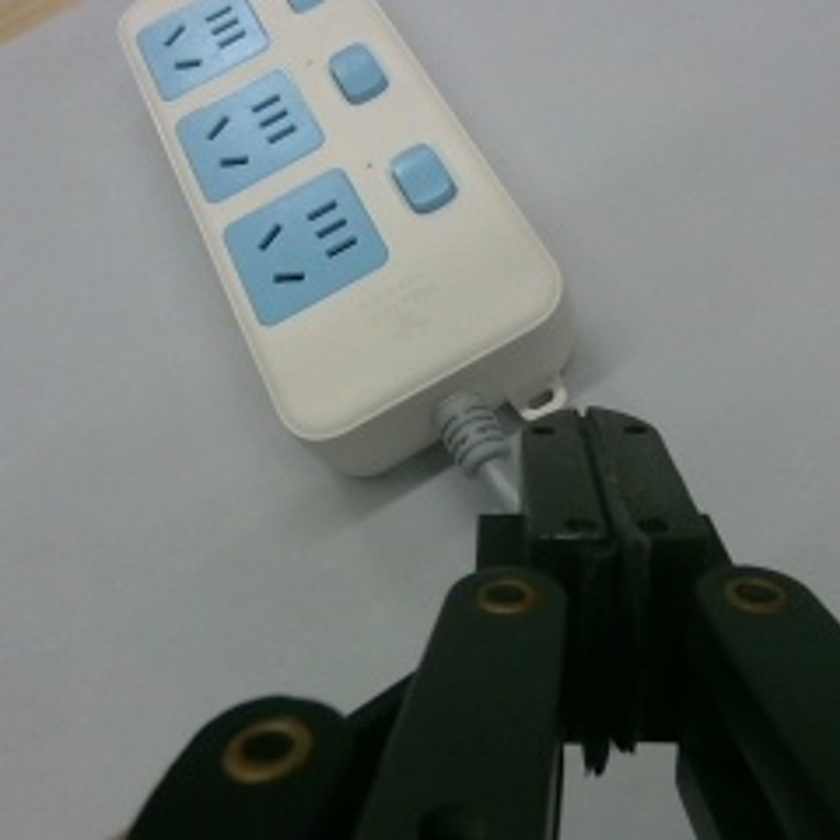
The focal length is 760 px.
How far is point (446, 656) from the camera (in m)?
0.064
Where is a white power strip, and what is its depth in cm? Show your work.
Position in the image: (390, 274)
Opposite edges: (215, 259), (473, 150)
Size in pixels = sqrt((473 - 215)**2 + (259 - 150)**2) = 280 px
True size ~ 6.9 cm
Depth = focal length * true size / size in pixels = 760 * 6.9 / 280 = 18.7 cm
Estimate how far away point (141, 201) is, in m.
0.237
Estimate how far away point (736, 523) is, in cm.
17.1
